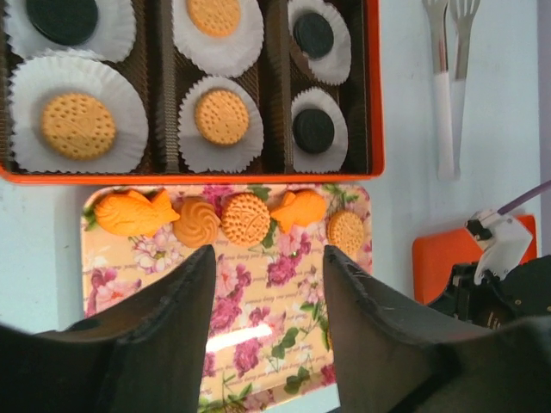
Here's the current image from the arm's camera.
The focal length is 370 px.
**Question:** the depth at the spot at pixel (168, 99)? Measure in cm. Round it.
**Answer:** 27

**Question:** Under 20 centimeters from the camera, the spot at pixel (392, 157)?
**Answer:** No.

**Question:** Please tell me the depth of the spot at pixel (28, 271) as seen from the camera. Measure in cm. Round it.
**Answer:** 26

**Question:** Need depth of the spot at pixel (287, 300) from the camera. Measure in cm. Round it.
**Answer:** 37

